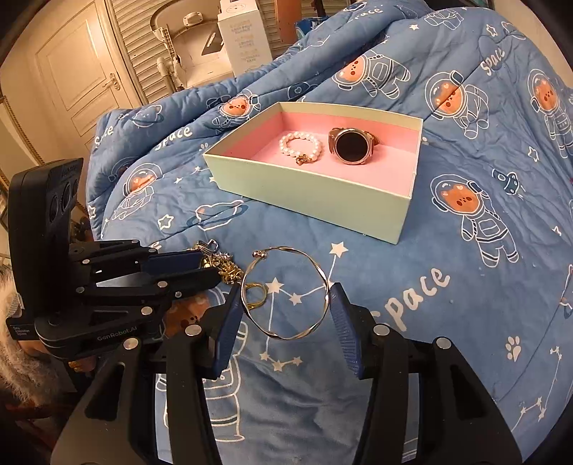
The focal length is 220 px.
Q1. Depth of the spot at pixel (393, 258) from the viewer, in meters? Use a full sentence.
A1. The spot at pixel (393, 258) appears at a camera distance of 0.148 m.

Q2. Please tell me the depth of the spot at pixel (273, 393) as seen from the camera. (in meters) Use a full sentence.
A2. The distance between the camera and the spot at pixel (273, 393) comes out to 0.106 m.

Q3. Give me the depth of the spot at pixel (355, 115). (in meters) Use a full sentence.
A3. The picture puts the spot at pixel (355, 115) at a depth of 0.235 m.

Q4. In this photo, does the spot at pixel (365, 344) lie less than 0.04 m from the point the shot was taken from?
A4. no

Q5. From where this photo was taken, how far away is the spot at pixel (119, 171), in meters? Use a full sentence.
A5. The picture puts the spot at pixel (119, 171) at a depth of 0.304 m.

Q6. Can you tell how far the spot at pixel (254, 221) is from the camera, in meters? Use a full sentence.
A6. The z-distance from the camera to the spot at pixel (254, 221) is 0.200 m.

